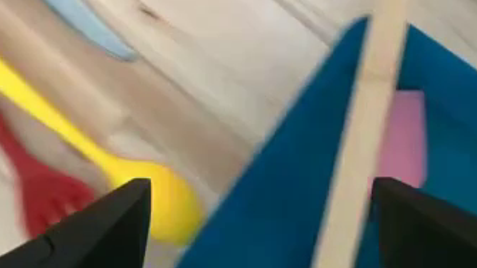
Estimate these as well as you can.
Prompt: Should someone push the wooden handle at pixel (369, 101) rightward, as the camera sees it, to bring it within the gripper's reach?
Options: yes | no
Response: no

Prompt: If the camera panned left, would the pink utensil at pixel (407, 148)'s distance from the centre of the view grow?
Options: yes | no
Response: yes

